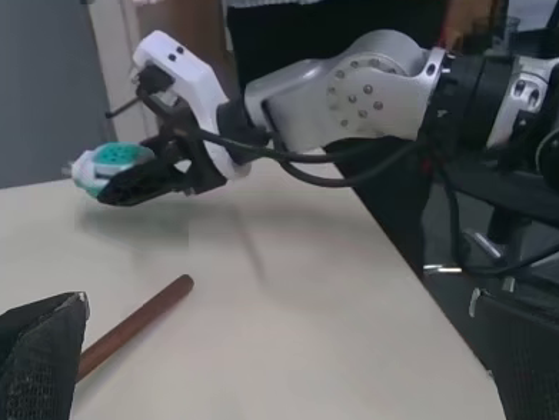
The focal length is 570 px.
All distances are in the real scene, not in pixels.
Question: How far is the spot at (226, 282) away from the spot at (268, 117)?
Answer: I'd say 120 millimetres.

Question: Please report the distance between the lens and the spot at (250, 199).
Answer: It's roughly 513 millimetres from the lens.

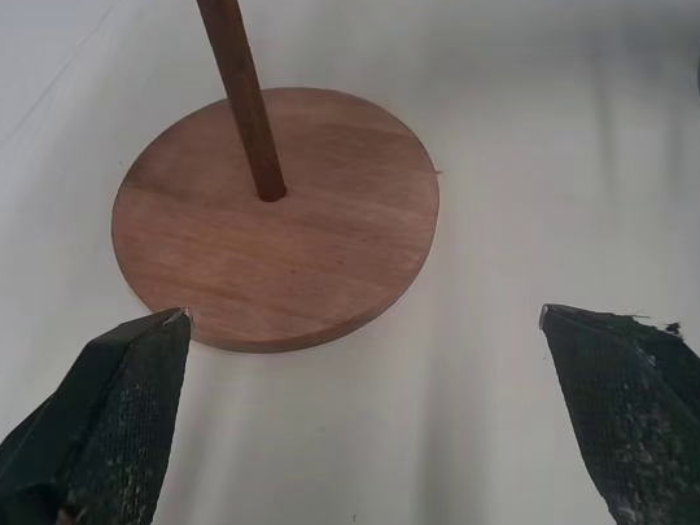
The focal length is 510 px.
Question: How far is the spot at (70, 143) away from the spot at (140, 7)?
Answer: I'd say 130 millimetres.

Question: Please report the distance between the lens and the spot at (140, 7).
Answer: It's roughly 336 millimetres from the lens.

